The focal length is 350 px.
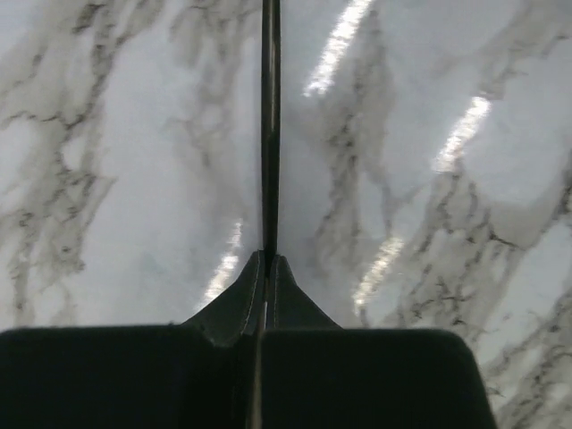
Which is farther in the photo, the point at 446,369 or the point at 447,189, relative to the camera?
the point at 447,189

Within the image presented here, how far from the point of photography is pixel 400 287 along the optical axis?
15.5cm

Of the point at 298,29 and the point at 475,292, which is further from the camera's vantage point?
the point at 475,292

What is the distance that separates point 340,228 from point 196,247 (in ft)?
0.207

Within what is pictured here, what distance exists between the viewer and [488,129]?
136 millimetres

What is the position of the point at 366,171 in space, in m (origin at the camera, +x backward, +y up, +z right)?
(-0.142, 0.019, 0.032)

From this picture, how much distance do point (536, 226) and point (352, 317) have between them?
87 millimetres

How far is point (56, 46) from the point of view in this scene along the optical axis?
13.3 cm

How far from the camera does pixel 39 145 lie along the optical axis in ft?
0.471

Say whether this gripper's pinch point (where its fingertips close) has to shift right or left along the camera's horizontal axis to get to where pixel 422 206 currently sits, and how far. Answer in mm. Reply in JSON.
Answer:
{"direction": "right", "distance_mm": 62}

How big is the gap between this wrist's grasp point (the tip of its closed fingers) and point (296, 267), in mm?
11

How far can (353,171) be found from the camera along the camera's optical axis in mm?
142

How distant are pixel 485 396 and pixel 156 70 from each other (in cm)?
14.4

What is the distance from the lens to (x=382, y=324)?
0.524ft

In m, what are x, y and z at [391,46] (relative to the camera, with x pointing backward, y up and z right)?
(-0.129, 0.064, 0.039)

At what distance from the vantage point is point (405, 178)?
14.2 cm

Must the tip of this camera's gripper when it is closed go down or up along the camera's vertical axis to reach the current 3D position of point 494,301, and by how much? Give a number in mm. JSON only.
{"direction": "down", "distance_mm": 18}

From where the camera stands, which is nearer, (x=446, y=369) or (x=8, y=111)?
(x=446, y=369)

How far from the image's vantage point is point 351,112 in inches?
5.36

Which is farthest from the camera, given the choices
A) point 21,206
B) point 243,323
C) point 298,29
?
point 21,206

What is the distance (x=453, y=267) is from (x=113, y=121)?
155 mm

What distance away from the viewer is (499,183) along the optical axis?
14.1 centimetres

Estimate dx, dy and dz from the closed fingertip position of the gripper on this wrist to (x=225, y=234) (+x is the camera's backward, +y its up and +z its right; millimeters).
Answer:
(-2, 12, -21)

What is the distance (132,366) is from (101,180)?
0.446 feet

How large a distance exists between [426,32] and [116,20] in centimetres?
11.6

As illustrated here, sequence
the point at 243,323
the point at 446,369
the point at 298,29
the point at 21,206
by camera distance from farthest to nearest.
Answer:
1. the point at 21,206
2. the point at 298,29
3. the point at 243,323
4. the point at 446,369

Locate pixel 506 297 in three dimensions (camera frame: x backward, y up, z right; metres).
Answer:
(-0.154, -0.035, 0.097)
